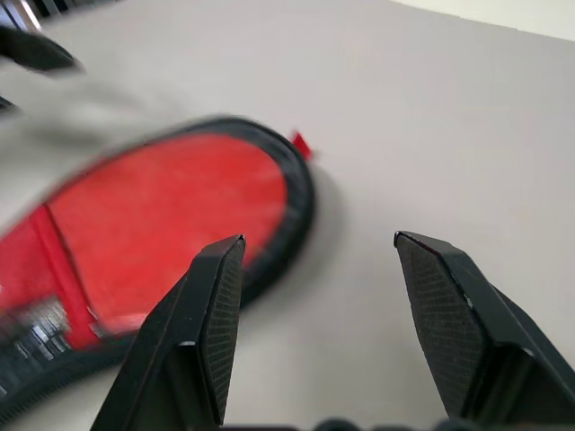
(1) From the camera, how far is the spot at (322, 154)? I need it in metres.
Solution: ~0.273 m
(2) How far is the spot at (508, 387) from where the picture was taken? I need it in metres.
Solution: ~0.061 m
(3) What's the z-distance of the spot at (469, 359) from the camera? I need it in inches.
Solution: ~2.6 in
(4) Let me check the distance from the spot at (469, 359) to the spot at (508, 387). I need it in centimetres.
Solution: ~0.7 cm
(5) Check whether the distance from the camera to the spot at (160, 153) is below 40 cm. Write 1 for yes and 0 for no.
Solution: 1
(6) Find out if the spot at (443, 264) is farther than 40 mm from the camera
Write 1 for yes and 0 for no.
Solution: 1
